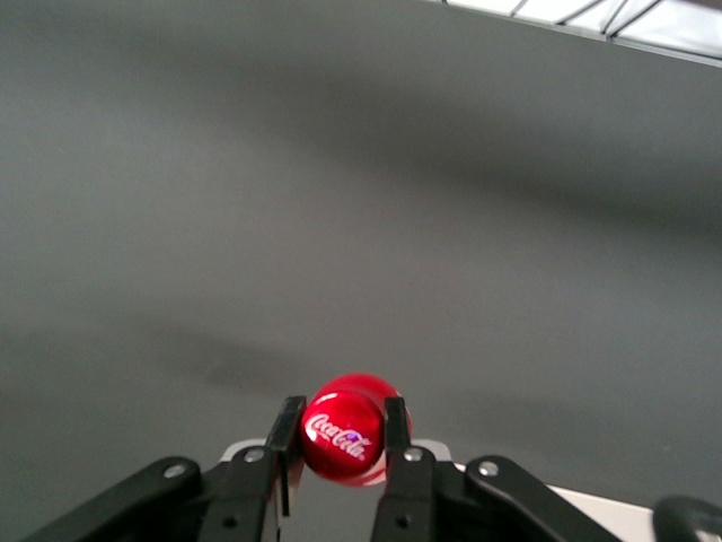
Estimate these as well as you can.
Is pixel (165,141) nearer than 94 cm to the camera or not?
Yes
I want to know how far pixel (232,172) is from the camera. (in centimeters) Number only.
52.3
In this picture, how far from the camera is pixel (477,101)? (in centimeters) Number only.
51.1
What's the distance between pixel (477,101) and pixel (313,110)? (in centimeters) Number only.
19.5
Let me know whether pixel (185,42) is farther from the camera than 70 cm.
No
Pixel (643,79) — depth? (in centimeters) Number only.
50.6
